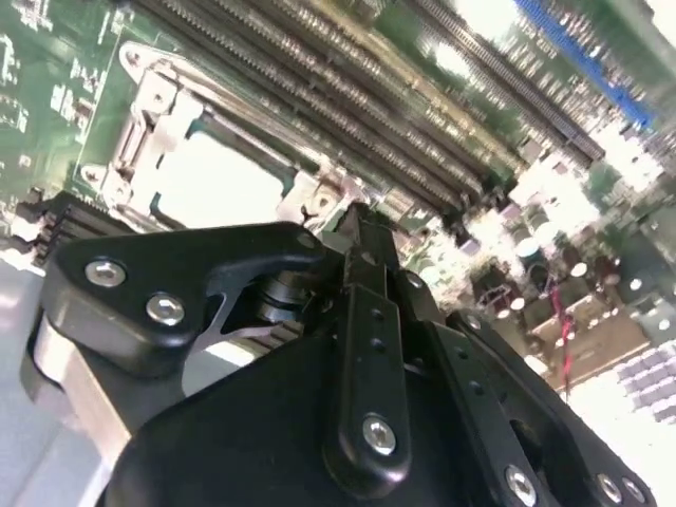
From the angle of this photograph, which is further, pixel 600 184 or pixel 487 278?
pixel 487 278

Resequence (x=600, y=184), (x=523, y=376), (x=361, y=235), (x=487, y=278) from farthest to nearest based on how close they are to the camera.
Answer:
(x=487, y=278) → (x=600, y=184) → (x=361, y=235) → (x=523, y=376)

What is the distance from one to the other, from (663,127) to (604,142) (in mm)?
18

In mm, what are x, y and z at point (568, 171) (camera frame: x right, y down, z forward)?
(87, -30, 155)

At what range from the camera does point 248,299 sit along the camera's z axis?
0.349 feet

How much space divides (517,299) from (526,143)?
7.0 centimetres

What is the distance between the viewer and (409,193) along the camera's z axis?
166 mm

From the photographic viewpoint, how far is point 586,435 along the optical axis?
0.286 feet

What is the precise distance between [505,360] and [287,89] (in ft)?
0.355

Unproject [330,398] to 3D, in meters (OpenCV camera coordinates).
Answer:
(-0.001, 0.025, 0.070)

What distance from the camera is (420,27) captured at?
0.125 metres

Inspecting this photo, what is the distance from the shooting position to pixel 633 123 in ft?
0.465

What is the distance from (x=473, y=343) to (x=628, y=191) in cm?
10.3

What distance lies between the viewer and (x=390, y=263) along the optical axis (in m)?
0.129

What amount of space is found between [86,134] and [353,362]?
146 mm

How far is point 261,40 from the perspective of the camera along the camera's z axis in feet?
0.435

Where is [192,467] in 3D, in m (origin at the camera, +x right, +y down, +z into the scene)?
(-0.018, 0.028, 0.053)

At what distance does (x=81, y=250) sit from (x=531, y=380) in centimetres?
10.1

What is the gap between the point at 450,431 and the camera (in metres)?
0.075

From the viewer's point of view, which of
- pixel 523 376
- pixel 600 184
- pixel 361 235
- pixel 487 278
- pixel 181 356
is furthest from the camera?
pixel 487 278

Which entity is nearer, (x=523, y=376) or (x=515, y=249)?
(x=523, y=376)

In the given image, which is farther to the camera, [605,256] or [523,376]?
[605,256]

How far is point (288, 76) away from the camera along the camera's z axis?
0.139 m
